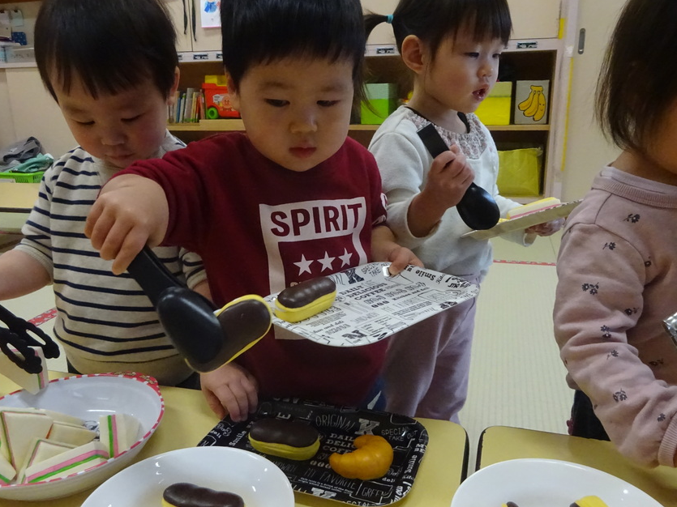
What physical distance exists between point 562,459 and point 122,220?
439 millimetres

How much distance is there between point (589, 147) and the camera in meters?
2.60

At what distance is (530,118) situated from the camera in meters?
2.47

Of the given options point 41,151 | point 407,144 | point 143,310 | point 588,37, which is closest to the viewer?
point 143,310

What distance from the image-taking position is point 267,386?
2.17ft

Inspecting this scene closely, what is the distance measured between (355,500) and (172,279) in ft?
0.77

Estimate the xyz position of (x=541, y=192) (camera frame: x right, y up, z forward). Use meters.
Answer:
(0.96, 0.29, 2.64)

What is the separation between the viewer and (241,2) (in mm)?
551

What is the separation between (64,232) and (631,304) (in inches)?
27.5

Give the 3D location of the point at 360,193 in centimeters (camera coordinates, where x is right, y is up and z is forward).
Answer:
(3, 8, 70)

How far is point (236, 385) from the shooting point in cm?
59

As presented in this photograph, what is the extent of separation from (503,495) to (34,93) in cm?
364

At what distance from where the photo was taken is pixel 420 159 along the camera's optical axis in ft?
2.92

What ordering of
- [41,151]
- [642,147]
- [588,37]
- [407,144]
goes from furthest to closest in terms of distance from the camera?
[41,151], [588,37], [407,144], [642,147]

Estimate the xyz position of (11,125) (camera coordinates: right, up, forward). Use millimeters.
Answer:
(-2037, 796, 3437)

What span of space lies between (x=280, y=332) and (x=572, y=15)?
2.26 metres

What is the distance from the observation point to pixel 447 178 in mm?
699

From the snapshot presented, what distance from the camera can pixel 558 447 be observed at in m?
0.53

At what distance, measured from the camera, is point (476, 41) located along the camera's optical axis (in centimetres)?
89

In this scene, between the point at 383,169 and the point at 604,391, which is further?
the point at 383,169

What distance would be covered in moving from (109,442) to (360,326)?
0.25 metres

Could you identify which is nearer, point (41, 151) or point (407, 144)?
point (407, 144)

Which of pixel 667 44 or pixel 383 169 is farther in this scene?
pixel 383 169
